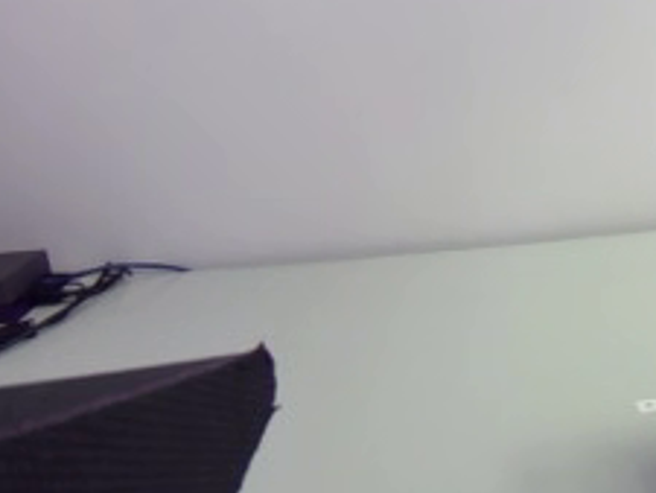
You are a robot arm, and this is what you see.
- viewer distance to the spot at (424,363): 55cm.
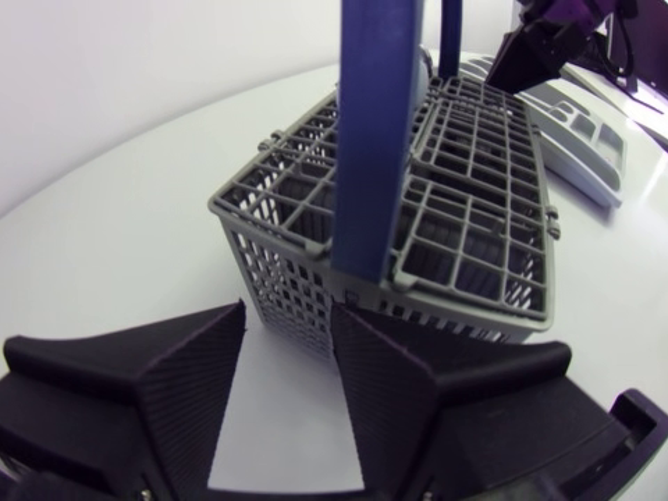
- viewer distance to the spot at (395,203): 9cm.
